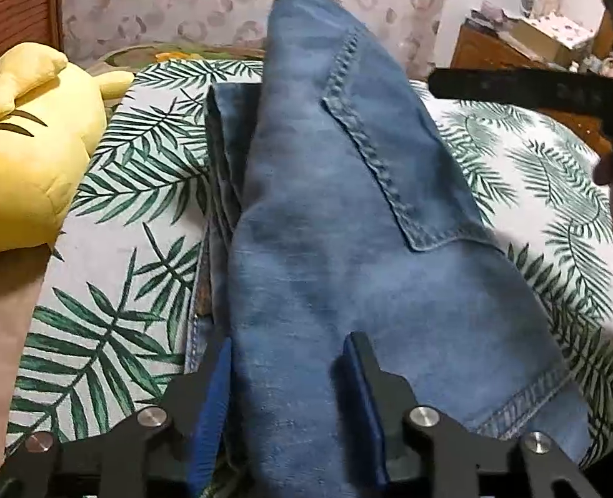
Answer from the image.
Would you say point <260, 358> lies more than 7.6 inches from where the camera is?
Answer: No
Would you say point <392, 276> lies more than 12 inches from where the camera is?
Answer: No
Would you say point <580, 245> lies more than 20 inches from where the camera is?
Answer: No
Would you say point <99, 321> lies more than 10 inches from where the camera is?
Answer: No
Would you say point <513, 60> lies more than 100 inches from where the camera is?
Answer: No
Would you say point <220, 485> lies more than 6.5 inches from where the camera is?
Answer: No
